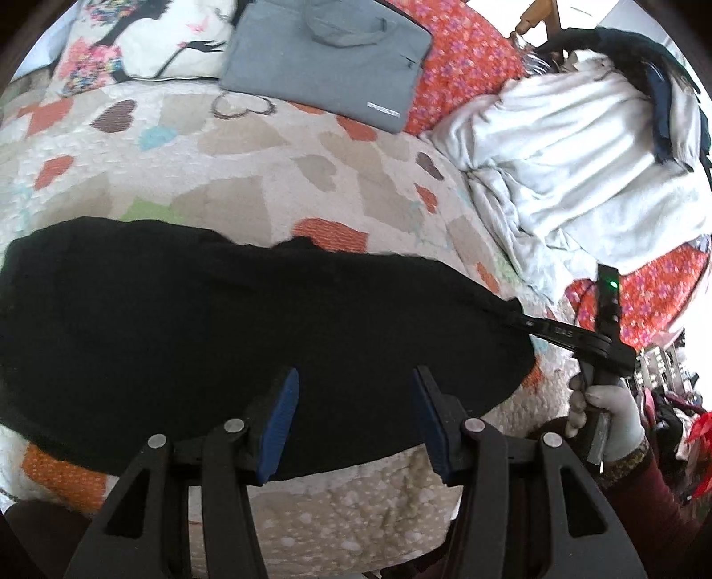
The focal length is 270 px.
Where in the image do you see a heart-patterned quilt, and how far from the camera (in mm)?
(266, 177), 261 mm
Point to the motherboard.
I can't find the motherboard in this picture.
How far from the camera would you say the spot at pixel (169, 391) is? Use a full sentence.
The camera's distance to the spot at pixel (169, 391) comes out to 126 mm.
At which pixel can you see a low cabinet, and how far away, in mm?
There isn't a low cabinet in this view.
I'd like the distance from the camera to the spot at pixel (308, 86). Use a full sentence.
The z-distance from the camera to the spot at pixel (308, 86) is 370 mm.
